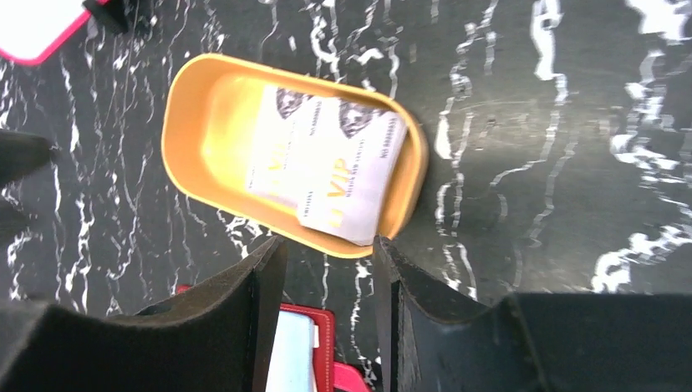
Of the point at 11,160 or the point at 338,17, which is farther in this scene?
the point at 338,17

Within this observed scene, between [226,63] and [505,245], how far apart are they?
0.222m

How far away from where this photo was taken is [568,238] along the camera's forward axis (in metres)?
0.216

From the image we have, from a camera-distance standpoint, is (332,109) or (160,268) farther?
(160,268)

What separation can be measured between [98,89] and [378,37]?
28.4 cm

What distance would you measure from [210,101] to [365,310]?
0.204 metres

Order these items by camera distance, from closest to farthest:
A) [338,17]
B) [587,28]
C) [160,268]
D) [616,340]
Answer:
[616,340] → [587,28] → [338,17] → [160,268]

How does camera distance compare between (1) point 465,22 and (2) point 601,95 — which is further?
(1) point 465,22

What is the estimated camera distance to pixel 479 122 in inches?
8.98

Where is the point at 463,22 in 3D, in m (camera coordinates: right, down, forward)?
(0.073, -0.108, 0.226)

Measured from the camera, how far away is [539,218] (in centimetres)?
22.1

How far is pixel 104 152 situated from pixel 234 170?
0.163m

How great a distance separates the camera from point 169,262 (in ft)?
1.113

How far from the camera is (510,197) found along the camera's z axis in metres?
0.226

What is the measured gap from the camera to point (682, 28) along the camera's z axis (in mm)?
188

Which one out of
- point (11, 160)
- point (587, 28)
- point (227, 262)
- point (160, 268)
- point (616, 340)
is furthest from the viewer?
point (160, 268)

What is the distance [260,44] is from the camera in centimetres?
28.0

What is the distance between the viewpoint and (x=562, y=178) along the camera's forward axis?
0.214 metres

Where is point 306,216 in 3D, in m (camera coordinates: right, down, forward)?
(-0.027, 0.014, 0.248)

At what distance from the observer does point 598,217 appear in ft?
0.686

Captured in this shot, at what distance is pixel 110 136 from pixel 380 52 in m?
0.277

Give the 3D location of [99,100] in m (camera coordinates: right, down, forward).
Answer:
(-0.241, -0.093, 0.352)

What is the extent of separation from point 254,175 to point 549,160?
0.207 m
